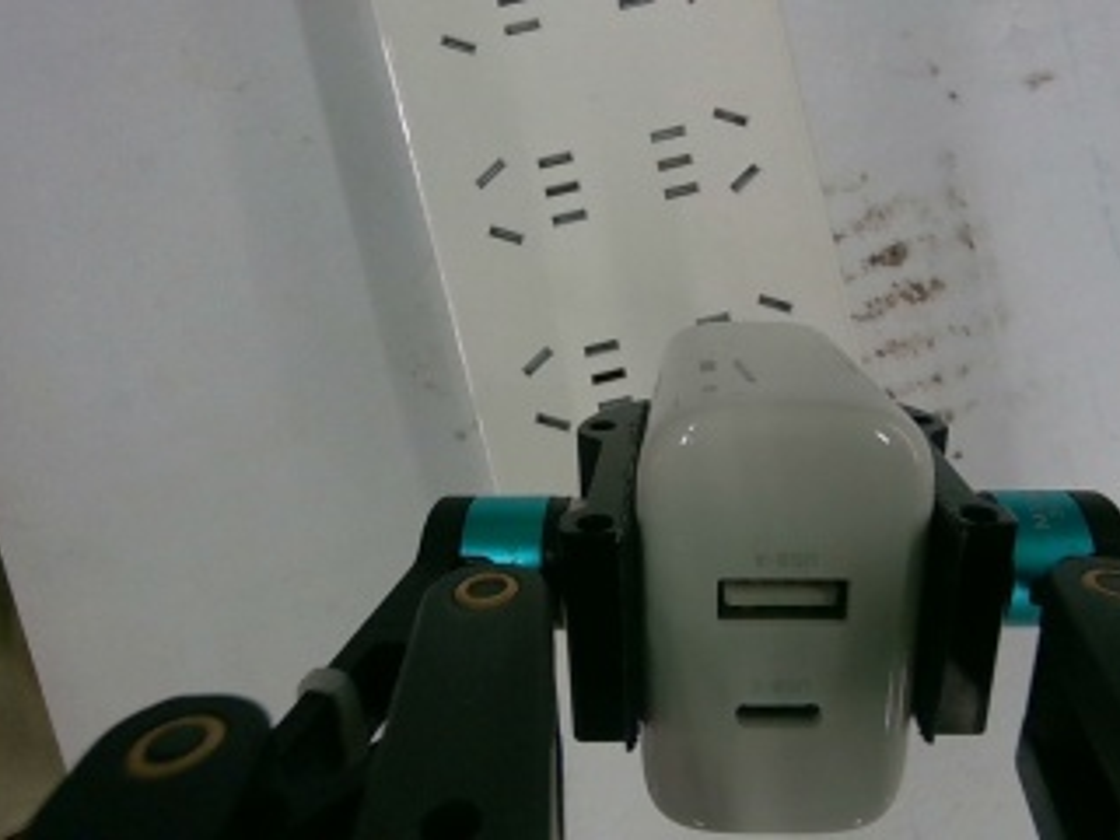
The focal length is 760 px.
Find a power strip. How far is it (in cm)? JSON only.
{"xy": [607, 117], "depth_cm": 16.4}
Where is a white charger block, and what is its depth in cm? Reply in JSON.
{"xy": [785, 460], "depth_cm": 7.5}
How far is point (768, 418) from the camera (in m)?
0.075
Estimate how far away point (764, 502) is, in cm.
7.6
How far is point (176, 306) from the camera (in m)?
0.190
